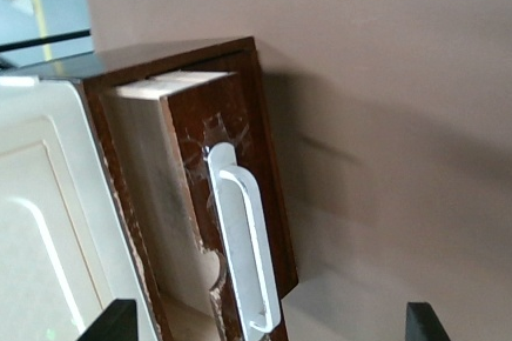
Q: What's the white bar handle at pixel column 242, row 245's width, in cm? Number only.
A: 3.9
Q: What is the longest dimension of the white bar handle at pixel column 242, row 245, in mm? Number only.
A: 187
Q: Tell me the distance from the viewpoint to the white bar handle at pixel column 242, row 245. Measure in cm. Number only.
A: 41.6
